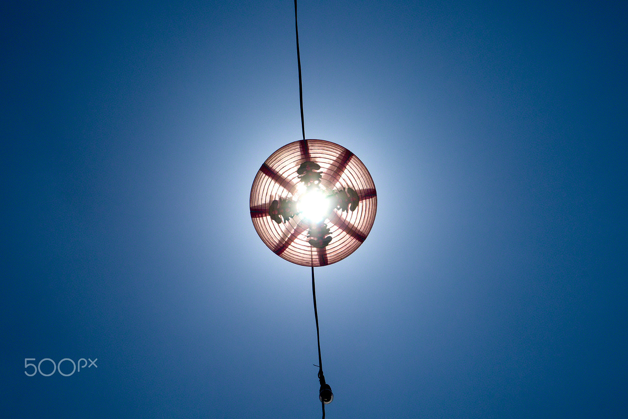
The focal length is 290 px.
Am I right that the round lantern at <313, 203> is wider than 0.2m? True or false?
True
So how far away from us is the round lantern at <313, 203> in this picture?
About 0.817m
